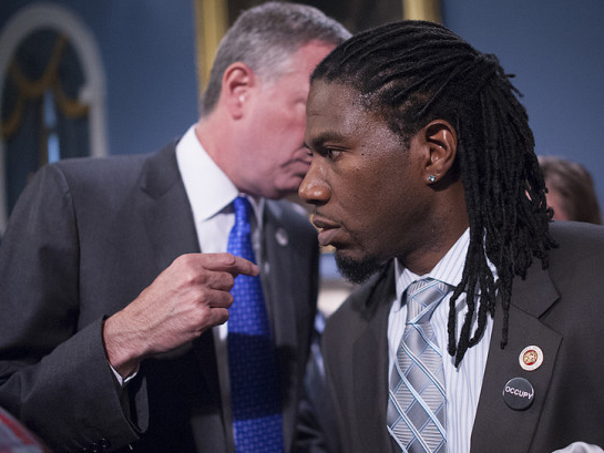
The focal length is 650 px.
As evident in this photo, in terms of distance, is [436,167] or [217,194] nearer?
[436,167]

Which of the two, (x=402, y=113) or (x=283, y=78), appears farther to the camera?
(x=283, y=78)

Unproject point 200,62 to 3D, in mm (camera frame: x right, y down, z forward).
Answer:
(-750, -1211, 4881)

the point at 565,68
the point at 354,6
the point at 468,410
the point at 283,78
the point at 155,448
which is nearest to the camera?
the point at 468,410

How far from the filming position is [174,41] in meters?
5.27

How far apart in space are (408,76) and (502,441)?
0.69 metres

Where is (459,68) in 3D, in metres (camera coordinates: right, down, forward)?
(0.31, -0.31, 1.27)

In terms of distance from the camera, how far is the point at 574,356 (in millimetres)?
1096

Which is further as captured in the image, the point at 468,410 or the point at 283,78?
the point at 283,78

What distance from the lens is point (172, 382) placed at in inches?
61.0

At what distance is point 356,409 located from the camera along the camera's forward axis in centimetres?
143

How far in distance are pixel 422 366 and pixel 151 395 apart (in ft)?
2.14

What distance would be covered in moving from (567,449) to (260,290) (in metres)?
0.92

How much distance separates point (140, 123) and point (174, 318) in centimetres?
451

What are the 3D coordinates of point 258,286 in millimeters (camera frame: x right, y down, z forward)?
(-116, 161, 1774)

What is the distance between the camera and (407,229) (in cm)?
127

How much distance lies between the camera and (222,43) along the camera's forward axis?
77.8 inches

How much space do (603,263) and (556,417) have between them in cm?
29

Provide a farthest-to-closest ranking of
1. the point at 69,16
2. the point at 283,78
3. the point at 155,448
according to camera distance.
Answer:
the point at 69,16, the point at 283,78, the point at 155,448

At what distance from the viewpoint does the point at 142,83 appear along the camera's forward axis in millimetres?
5525

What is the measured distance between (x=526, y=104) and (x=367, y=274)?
90.2 inches

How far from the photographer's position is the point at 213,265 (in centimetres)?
131

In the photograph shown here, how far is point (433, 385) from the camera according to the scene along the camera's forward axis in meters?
1.23
